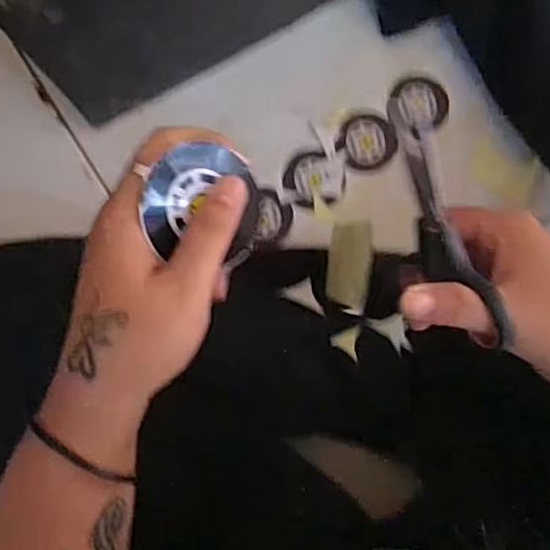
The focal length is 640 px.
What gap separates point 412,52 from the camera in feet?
1.783

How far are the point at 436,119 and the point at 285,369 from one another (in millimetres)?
249

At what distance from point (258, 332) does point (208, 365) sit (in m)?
0.047

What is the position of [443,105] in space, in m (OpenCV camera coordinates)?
(0.143, -0.144, 0.545)

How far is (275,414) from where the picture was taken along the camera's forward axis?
0.500 m

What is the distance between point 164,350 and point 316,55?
370 mm

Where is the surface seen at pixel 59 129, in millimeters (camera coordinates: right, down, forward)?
(-177, -120, 548)

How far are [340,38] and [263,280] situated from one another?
0.216m

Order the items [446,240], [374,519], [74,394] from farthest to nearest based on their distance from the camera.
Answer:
[374,519], [446,240], [74,394]

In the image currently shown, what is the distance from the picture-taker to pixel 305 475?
48.7 centimetres

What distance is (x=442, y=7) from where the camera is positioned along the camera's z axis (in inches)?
20.50

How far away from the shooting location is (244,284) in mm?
504

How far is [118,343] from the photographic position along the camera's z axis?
25.1 centimetres

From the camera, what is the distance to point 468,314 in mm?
269

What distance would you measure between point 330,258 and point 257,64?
0.601 feet

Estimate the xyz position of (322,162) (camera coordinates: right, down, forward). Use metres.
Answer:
(0.041, -0.094, 0.546)

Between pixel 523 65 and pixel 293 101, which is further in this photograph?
pixel 293 101

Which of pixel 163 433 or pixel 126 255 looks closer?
pixel 126 255

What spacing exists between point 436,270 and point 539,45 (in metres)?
0.272

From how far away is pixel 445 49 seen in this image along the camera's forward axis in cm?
53.1

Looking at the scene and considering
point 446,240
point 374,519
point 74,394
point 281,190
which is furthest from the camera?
point 281,190

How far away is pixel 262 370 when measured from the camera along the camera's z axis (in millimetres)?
504
